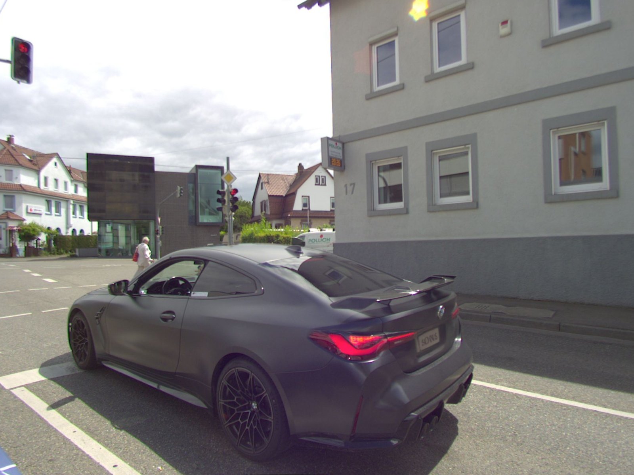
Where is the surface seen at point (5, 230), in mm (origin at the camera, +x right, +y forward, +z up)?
(-33983, 40838, 773)

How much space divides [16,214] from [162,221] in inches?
727

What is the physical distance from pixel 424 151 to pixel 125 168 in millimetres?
35214

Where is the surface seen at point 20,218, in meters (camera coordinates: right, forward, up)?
(-33.73, 42.59, 2.07)

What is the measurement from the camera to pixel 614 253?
7631 mm

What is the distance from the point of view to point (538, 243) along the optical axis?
833 centimetres

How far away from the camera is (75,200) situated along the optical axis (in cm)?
5191

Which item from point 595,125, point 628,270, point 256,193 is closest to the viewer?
point 628,270

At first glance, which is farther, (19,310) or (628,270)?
(19,310)

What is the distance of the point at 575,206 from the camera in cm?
802

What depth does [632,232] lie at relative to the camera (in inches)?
297

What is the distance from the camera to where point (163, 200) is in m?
39.4

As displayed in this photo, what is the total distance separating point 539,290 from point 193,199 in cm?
3714

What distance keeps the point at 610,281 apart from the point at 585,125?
2.90 meters

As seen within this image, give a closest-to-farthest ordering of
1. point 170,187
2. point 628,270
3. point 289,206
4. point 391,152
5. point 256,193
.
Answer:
point 628,270 < point 391,152 < point 170,187 < point 289,206 < point 256,193

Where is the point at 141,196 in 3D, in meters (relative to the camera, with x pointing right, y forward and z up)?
(-17.45, 38.02, 4.00)

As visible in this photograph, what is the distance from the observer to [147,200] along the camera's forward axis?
3829 cm

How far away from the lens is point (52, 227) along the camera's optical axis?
156 feet

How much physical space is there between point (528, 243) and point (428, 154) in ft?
9.62

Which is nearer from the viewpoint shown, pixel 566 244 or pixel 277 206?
pixel 566 244

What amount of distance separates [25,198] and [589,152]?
52059 millimetres

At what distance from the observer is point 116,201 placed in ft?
121
